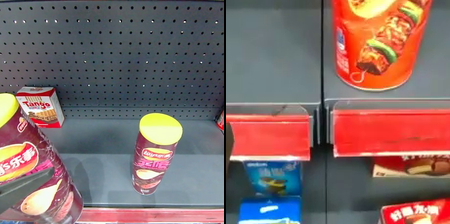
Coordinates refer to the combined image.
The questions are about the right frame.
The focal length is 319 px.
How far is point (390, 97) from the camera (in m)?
0.252
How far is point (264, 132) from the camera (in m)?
0.254
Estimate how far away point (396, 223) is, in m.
0.492
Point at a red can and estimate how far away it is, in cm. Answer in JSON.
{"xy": [381, 23], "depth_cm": 21.3}
